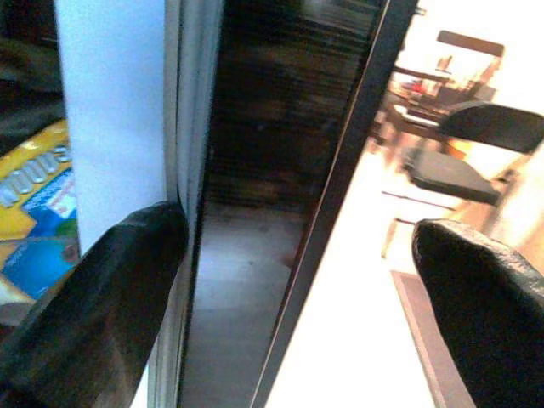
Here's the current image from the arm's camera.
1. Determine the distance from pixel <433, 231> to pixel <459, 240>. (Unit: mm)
I get 11 millimeters.
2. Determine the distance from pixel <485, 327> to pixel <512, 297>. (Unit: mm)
I get 10 millimeters.
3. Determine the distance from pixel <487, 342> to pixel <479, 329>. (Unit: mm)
I get 3 millimeters.
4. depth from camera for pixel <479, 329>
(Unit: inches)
About 3 inches.
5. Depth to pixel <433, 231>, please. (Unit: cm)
It's 9 centimeters away.
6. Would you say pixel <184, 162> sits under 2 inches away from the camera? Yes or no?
no
